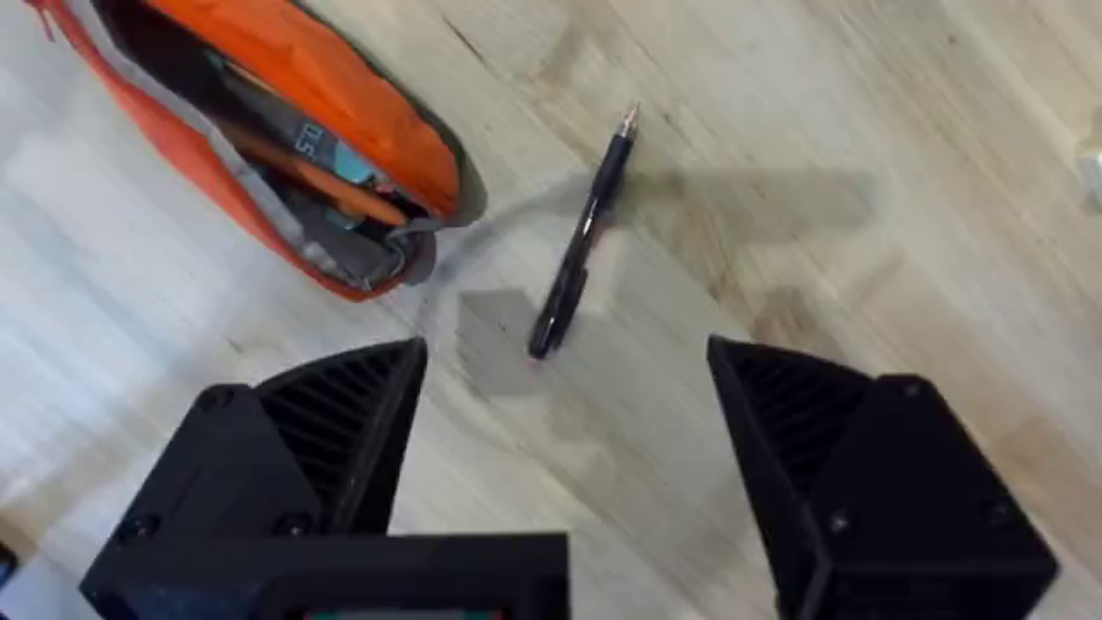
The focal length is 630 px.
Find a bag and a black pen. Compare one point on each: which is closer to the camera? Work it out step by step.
Bag: at (328, 162), depth ≈ 30.0 cm
Black pen: at (563, 295), depth ≈ 33.8 cm
Compare the depths: 30.0 < 33.8
Closer to the camera: bag
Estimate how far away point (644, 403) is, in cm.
35.8
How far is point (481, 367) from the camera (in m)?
0.356
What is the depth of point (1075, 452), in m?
0.358
